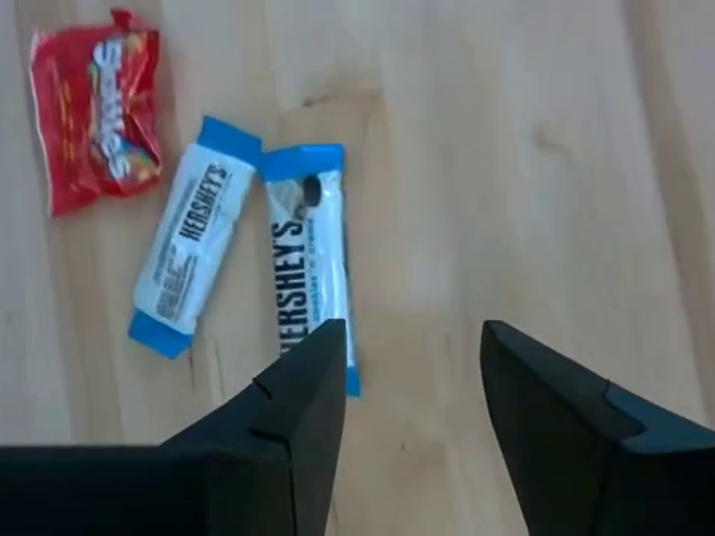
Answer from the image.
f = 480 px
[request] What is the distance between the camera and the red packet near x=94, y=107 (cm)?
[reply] Roughly 20.4 cm.
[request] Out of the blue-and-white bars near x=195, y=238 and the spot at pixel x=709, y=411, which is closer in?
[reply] The spot at pixel x=709, y=411.
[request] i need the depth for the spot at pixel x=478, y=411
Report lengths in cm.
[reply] Roughly 17.1 cm.
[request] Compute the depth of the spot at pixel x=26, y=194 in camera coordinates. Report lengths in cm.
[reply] Roughly 22.8 cm.
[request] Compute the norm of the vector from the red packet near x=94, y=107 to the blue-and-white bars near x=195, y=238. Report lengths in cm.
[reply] Roughly 7.2 cm.
